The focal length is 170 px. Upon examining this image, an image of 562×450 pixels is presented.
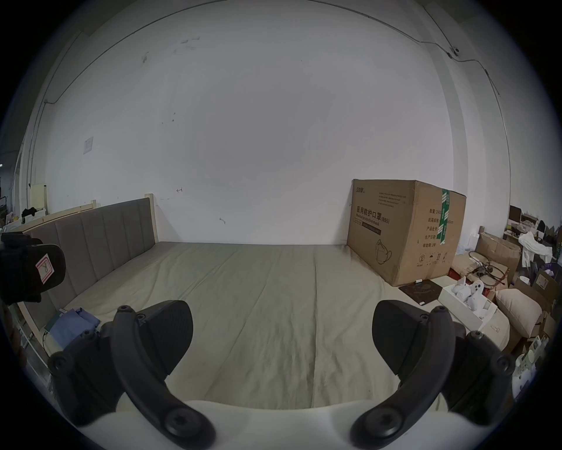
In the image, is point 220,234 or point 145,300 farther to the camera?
point 220,234

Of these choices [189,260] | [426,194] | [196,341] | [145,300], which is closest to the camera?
[196,341]

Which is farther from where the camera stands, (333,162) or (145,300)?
(333,162)

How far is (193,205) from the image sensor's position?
1081mm

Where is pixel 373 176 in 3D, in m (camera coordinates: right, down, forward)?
(0.687, -0.361, 1.086)

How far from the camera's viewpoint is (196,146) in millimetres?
982

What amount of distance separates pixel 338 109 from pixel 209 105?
92.7cm

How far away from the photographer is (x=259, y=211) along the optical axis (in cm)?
112.3

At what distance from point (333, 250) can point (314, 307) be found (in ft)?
2.013

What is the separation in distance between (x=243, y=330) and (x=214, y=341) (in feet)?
0.312

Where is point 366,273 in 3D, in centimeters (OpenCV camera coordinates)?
(44.8, 25.0, 77.1)

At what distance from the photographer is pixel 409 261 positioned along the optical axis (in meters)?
0.614

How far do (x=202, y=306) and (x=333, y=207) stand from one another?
1009 mm

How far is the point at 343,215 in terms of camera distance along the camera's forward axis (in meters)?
1.170

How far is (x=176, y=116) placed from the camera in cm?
90.6

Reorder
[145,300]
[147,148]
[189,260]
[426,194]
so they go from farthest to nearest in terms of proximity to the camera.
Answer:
[147,148] → [189,260] → [426,194] → [145,300]

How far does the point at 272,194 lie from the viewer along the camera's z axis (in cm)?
110.2

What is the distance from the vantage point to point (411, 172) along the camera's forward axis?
1072mm

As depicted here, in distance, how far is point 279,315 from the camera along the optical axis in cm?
49.9

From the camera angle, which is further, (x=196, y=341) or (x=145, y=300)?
(x=145, y=300)

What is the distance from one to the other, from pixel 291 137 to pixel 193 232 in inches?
38.31

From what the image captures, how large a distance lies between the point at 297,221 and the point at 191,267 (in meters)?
0.742

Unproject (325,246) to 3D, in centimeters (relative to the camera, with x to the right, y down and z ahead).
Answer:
(31.9, 15.2, 116.0)
